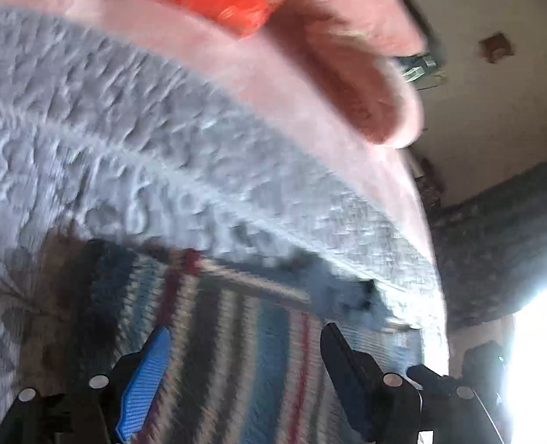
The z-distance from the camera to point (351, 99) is 0.59 metres.
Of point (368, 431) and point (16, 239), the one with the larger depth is point (16, 239).
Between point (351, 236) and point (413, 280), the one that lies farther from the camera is point (413, 280).
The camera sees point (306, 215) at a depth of 0.30 metres.
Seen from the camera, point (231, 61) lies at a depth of 0.33 metres.
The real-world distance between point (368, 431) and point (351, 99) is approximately 0.67 metres.
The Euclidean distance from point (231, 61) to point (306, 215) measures 0.24 metres.
